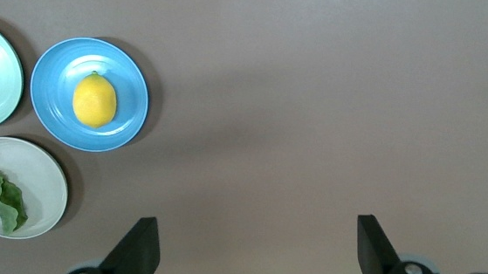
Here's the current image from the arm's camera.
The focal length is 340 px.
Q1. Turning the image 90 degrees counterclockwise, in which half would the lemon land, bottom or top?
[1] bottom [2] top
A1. 1

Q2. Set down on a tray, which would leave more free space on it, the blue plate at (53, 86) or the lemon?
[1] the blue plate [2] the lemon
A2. 2

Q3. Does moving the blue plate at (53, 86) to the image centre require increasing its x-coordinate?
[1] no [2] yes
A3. 2

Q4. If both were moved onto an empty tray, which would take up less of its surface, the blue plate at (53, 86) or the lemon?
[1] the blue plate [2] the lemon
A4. 2

